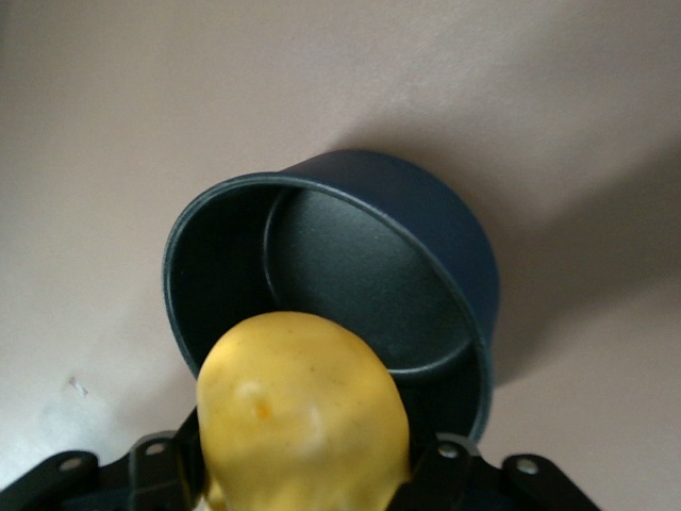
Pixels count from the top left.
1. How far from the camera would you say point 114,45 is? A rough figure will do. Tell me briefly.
Maybe 273 mm.
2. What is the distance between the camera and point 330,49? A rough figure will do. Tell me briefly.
214 mm.
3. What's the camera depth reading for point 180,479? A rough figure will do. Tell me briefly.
Point 180,479 sits about 96 mm away.
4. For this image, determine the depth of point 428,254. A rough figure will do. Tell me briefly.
The camera is 142 mm from point 428,254.
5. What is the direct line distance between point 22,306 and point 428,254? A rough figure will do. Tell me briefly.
Around 506 mm.
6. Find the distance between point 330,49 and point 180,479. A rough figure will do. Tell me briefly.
Around 202 mm, point to point.
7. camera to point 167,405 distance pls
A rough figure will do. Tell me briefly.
About 409 mm from the camera.
